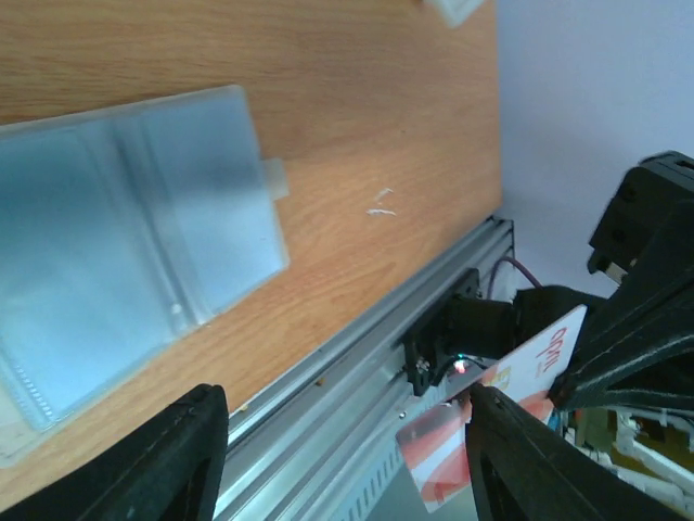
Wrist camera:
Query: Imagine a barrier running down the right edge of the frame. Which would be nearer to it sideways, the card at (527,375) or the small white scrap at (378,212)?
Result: The card.
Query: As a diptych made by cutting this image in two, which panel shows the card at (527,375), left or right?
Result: Right.
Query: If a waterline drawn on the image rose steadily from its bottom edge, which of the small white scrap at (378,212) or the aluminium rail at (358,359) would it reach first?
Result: The aluminium rail.
